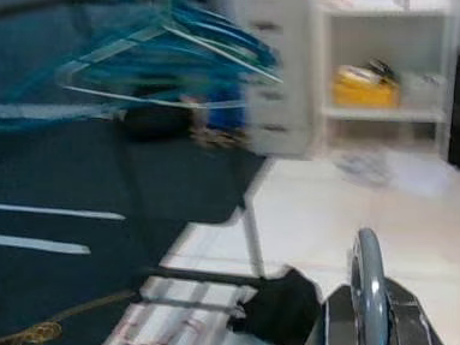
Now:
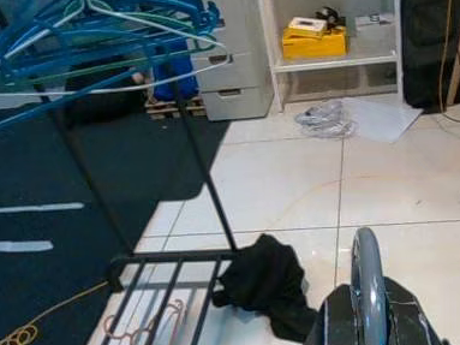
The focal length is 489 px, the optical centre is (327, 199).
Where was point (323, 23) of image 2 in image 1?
[377, 77]
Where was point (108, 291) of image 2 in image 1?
[128, 300]
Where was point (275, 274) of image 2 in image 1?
[297, 309]
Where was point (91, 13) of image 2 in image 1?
[169, 34]
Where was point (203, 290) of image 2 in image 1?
[224, 314]
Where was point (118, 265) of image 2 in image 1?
[142, 276]
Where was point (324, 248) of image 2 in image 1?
hidden
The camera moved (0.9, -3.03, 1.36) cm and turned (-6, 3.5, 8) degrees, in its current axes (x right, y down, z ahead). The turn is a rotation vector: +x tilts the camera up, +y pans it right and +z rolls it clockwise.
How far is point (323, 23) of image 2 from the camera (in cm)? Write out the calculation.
In image 1: (377, 77)
Lens distortion: small
Corrected for the turn = (377, 77) rotated by (6, -3.5, -8) degrees = (327, 18)
Disparity in y = 18 - 23 = -5 px, too small to triangulate
Depth ~ 195.2 cm
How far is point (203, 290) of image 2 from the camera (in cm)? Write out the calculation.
In image 1: (224, 314)
Lens distortion: small
Corrected for the turn = (224, 314) rotated by (6, -3.5, -8) degrees = (208, 278)
Disparity in y = 278 - 290 = -12 px
Pixels from centre = 278 - 199 = 79 px
Depth = (focal length * move down - pixels from centre * move ahead) / disparity = (489 * (-3.03) - 79 * 1.36) / (-12) = (-1481.67 - 107.44) / (-12) = -1589.11 / (-12) = 132.4 cm
